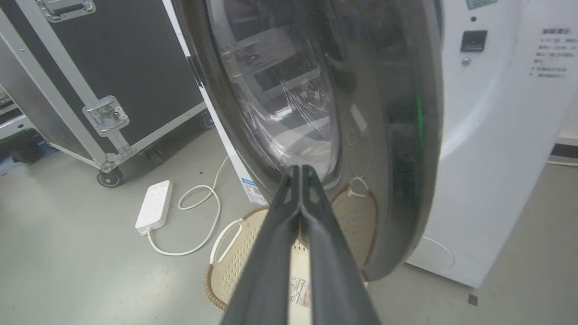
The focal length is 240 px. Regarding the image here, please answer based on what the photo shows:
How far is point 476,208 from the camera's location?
34.2 centimetres

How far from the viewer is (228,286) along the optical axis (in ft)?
1.664

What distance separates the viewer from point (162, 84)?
1.069m

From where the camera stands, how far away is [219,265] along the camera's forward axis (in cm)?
50.4

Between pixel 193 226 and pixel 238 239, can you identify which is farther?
pixel 193 226

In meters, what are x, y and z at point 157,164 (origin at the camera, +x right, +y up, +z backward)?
(-0.658, -0.008, -1.195)

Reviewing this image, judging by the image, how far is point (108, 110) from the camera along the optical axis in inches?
35.74

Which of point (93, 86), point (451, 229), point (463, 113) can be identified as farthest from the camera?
point (93, 86)

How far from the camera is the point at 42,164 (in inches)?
61.67

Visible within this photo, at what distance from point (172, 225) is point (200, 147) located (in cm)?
52.2

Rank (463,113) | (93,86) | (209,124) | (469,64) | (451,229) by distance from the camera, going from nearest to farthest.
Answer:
(469,64)
(463,113)
(451,229)
(93,86)
(209,124)

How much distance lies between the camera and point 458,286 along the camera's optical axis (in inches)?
19.20

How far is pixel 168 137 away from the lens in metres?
1.460

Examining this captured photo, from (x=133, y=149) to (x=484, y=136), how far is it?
1.170m

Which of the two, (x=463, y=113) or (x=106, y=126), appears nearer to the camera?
(x=463, y=113)

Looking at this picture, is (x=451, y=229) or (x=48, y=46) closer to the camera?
(x=451, y=229)

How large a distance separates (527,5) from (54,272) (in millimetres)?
1257

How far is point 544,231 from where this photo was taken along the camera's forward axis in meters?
0.523

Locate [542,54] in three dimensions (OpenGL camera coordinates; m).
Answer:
(0.239, 0.102, -0.205)

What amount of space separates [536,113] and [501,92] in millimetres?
42

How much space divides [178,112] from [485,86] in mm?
1199

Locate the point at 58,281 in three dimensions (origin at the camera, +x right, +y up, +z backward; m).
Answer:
(-0.738, -0.383, -0.740)

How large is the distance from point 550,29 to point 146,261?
3.153 ft
